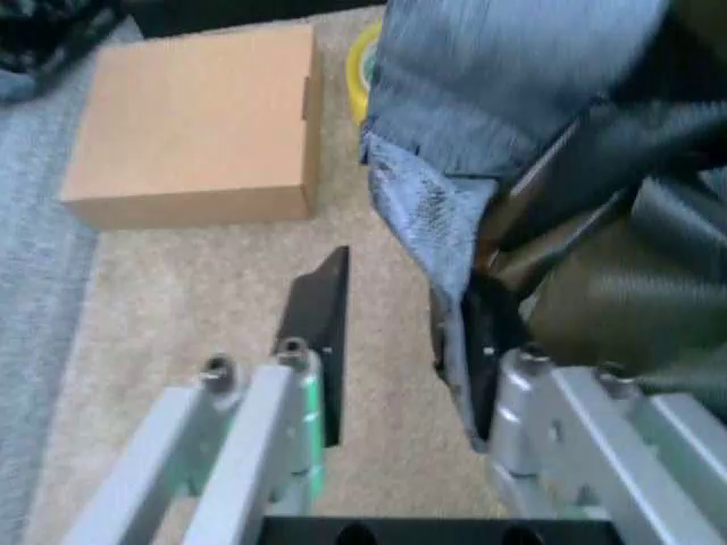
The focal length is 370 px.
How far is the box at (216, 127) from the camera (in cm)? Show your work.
Physical size ≈ 29.8 cm
Opposite edges: (78, 137), (319, 120)
Size in the image = √((319 - 78)² + (137 - 120)²) = 242 px
Distance from the camera = focal length · physical size / size in the image = 370 · 29.8 / 242 = 45.6 cm
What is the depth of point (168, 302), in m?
0.42
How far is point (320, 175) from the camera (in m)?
0.45
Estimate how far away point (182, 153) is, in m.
0.42
